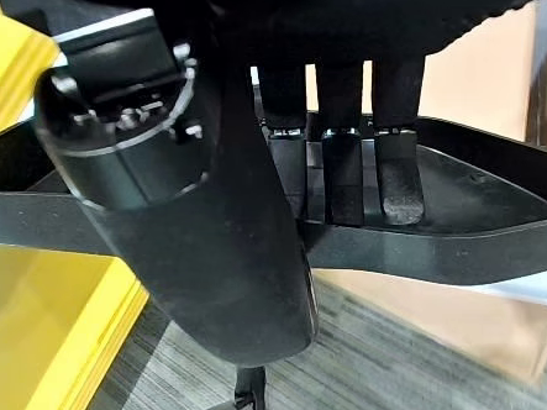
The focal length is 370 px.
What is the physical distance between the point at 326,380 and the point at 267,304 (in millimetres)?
745

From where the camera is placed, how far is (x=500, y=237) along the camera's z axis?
0.278 feet

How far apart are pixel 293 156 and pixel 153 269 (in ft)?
0.22

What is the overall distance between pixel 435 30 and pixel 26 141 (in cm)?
15.1

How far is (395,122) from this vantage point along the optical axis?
12.2 centimetres

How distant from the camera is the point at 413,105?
0.385 feet

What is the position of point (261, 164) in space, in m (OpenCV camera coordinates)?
(-0.002, -0.008, 0.069)

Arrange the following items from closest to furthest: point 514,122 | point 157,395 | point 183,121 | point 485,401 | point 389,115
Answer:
point 183,121, point 389,115, point 514,122, point 485,401, point 157,395

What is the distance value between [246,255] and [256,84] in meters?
0.07

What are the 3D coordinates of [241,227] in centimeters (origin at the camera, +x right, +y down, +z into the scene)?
(-0.6, 0.4, 6.6)

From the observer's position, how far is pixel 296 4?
0.05m

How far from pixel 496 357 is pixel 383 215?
1.747 ft

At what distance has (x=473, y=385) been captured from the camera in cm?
63.4

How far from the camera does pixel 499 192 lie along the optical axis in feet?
0.46

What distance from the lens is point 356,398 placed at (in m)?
0.71

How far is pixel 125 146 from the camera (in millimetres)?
50

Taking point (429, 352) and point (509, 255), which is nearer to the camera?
point (509, 255)

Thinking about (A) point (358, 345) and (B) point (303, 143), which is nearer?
(B) point (303, 143)

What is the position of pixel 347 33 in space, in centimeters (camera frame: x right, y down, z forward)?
(1.2, -2.8, 6.0)

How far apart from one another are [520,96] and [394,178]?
0.41m

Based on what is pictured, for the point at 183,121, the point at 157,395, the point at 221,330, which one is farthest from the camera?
the point at 157,395

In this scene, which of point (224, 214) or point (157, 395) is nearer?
point (224, 214)

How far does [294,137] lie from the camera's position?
0.12m
